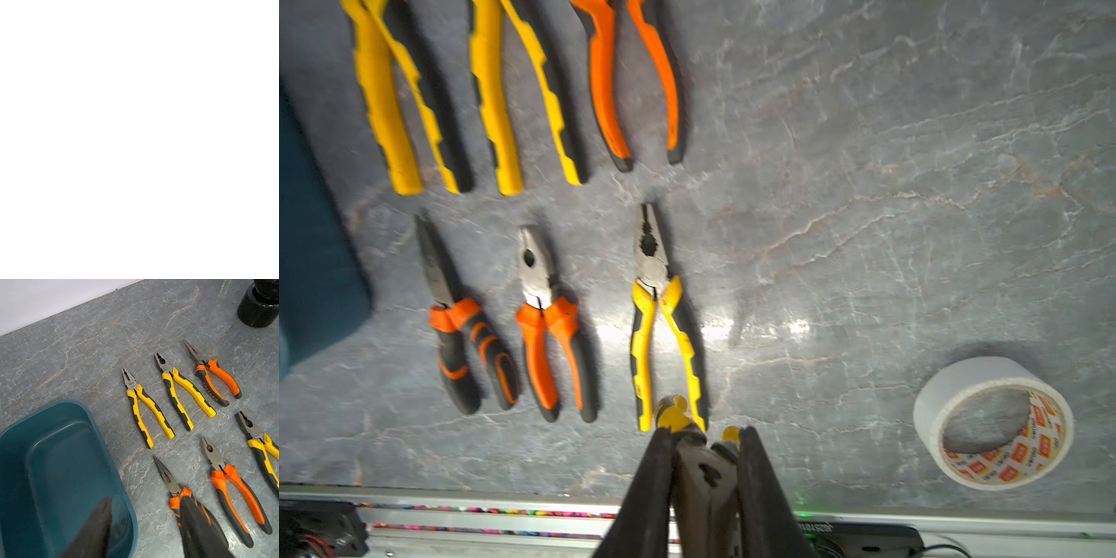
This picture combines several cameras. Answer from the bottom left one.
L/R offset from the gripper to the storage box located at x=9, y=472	left: 0.213 metres
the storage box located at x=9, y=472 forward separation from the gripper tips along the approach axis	0.124 metres
